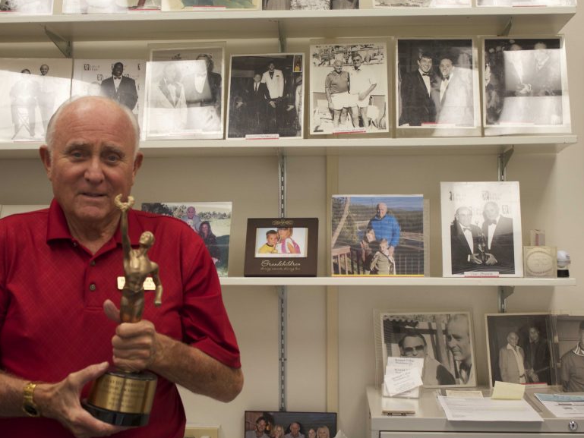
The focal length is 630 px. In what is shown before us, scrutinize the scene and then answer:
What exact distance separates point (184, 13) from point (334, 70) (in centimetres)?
55

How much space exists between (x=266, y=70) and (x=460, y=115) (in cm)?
69

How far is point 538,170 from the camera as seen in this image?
2.34m

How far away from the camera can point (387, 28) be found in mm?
2307

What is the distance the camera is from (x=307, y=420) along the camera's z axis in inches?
89.7

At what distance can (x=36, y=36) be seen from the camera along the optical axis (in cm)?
232

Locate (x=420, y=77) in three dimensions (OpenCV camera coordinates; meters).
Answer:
(0.44, -0.49, 2.18)

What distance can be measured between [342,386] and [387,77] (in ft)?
3.70

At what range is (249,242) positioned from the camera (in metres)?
2.20

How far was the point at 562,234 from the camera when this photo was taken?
2.33 m

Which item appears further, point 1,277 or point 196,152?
point 196,152

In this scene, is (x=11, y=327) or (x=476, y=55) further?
(x=476, y=55)

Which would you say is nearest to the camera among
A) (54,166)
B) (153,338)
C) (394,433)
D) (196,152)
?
(153,338)

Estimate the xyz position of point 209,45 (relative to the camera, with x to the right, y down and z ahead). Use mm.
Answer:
(-295, -620, 2250)

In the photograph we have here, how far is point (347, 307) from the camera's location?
2338mm

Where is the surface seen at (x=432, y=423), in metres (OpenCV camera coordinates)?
(0.42, 0.61, 1.88)

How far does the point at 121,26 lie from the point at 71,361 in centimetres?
134

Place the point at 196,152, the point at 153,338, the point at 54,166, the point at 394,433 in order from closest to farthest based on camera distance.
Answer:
the point at 153,338 → the point at 54,166 → the point at 394,433 → the point at 196,152

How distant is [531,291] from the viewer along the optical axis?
91.3 inches

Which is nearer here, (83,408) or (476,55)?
(83,408)

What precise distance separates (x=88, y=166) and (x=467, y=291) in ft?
4.99

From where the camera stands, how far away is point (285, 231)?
7.25 ft

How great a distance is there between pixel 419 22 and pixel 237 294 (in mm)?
1173
